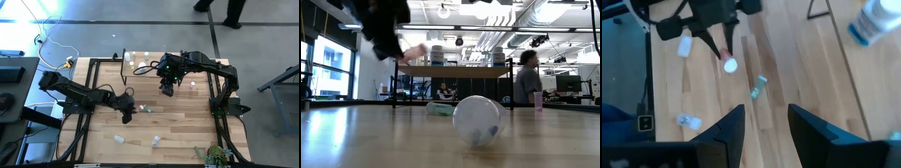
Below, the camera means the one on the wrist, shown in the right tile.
### Along the direction of approach, how far does the green bottle @ (758,87) lie ahead of the tips in meters? No need to be exact. Reply in plain English.
For the fingertips to be even with the green bottle @ (758,87), the arm must advance 0.30 metres.

### Hey, is the hand aimed at the green bottle @ (758,87) to within about 0.047 metres?
no

